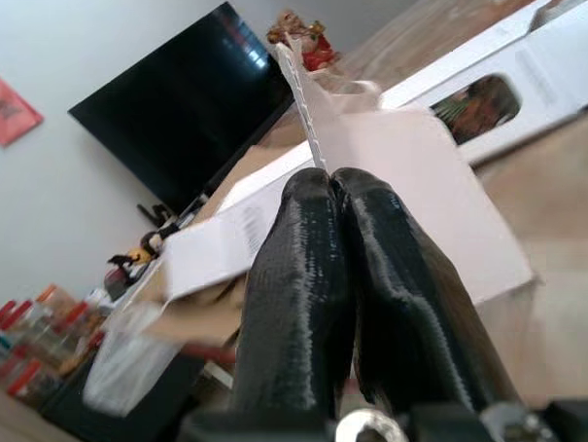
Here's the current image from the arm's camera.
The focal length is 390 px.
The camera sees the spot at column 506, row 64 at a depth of 21cm.
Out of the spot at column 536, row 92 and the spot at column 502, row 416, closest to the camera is the spot at column 502, row 416.
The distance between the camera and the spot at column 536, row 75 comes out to 19cm.
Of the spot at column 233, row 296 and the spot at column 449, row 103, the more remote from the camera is the spot at column 233, row 296.
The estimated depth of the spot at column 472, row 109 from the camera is 21cm.
